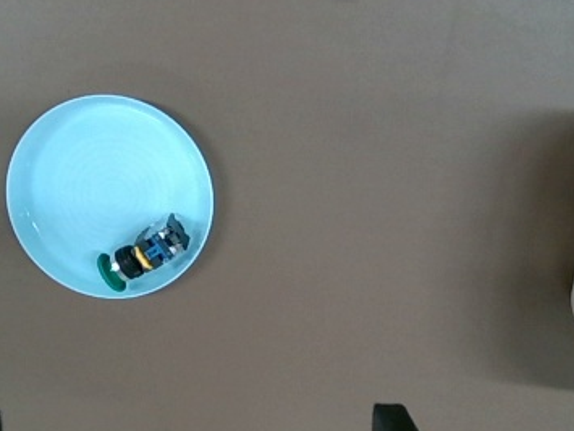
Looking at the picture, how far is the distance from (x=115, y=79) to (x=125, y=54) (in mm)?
24

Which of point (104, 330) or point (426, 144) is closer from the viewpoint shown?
point (426, 144)

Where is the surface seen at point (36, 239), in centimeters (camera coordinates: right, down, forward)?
(-22.8, 2.2, 55.3)

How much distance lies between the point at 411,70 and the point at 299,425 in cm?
34.7

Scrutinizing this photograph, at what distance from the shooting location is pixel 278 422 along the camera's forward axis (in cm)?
61.4

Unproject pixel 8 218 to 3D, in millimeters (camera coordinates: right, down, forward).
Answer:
(-257, 3, 558)

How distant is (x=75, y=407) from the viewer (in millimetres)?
608

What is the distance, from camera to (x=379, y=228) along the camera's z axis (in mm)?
566

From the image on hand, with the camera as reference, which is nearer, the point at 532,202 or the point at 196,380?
the point at 532,202

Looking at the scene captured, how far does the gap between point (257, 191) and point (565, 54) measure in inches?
11.02

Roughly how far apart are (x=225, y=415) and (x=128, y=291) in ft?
0.523

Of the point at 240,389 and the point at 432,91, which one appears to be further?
the point at 240,389

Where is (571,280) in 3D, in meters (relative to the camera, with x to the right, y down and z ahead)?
(0.251, 0.057, 0.581)

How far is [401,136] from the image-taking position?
54.6 cm

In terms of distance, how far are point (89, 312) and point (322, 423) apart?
9.71 inches

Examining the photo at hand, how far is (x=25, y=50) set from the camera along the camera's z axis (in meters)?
0.519

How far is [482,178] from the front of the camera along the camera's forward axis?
55.6 cm

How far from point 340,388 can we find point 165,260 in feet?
0.689

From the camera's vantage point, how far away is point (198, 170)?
1.777 ft

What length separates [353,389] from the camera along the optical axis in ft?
1.990

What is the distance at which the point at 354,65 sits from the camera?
20.83 inches
